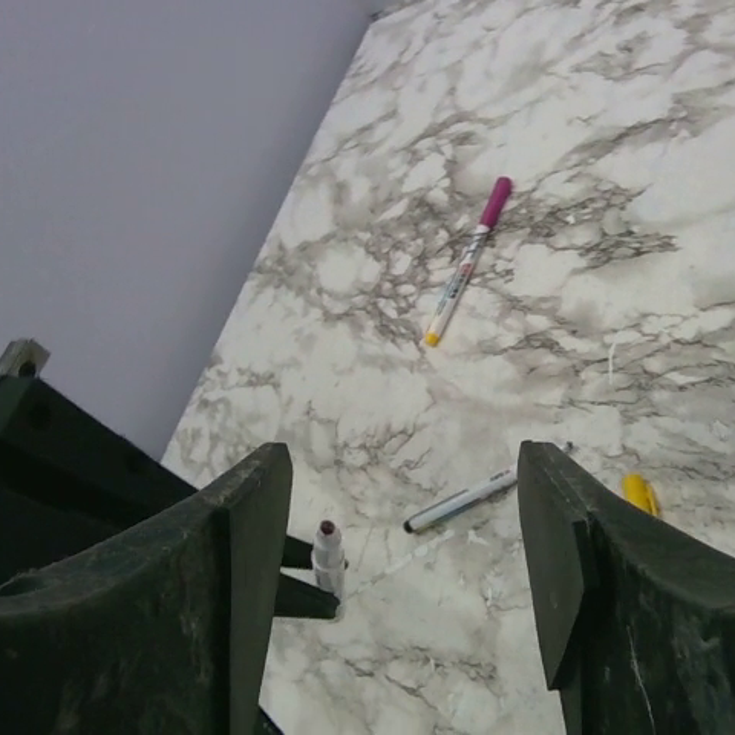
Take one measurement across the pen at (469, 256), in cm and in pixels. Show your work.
True span ≈ 14.0 cm
Edges: (428, 343), (507, 178)
Span in pixels = √((507 - 428)² + (343 - 178)²) = 183 px
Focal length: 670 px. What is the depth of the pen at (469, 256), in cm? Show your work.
Depth = focal length × true span / span in pixels = 670 × 14.0 / 183 = 51.3 cm
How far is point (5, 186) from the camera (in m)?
0.658
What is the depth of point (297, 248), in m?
0.729
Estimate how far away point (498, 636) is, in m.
0.365
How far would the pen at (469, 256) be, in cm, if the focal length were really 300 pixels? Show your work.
Depth = focal length × true span / span in pixels = 300 × 14.0 / 183 = 23.0 cm
